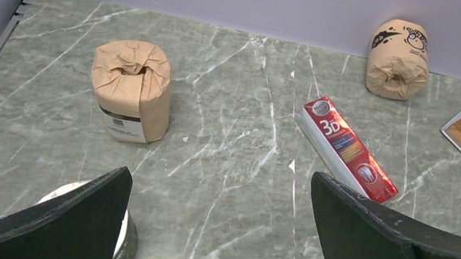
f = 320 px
How far must the jaws travel forward to reach the level of the red packet, in cm?
~20.7 cm
How far laterally do the gripper fingers have to travel to be aligned with the red packet, in cm?
19.0 cm right
